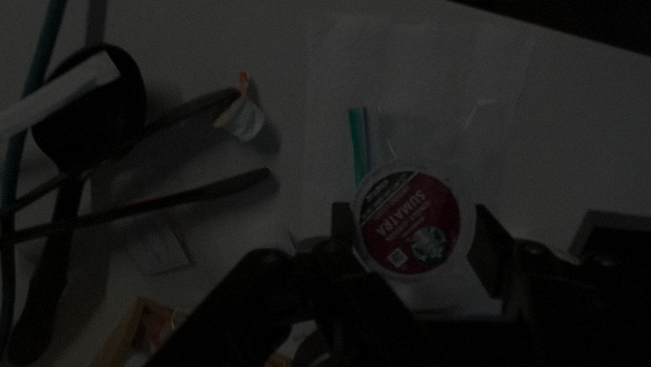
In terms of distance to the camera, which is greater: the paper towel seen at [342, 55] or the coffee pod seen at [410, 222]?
the paper towel
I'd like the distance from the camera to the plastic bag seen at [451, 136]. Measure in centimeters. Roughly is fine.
35 centimeters
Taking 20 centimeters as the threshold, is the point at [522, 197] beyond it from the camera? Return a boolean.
true
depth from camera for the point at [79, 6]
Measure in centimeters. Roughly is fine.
27 centimeters
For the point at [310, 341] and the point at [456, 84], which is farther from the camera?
the point at [310, 341]
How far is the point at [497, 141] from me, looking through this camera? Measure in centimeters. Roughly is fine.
36 centimeters
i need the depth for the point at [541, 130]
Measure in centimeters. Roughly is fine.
37 centimeters
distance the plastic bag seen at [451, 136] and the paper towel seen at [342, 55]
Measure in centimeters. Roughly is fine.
12 centimeters
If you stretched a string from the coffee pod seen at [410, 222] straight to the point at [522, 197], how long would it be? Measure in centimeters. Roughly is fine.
30 centimeters
